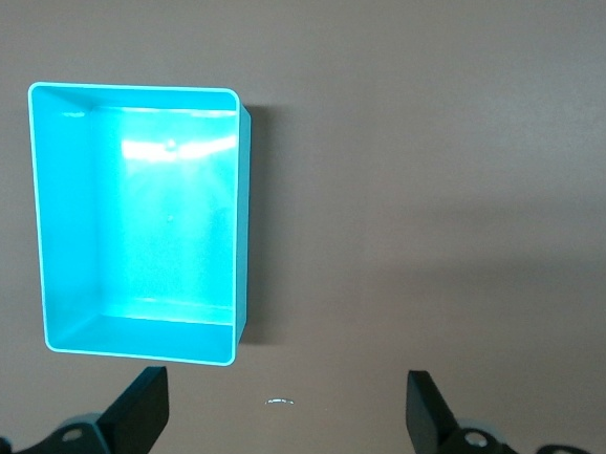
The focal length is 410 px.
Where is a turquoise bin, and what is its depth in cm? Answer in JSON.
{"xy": [141, 167], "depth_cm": 55.9}
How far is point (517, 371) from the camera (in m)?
0.572
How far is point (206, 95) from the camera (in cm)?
45.0
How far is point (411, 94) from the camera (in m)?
0.527
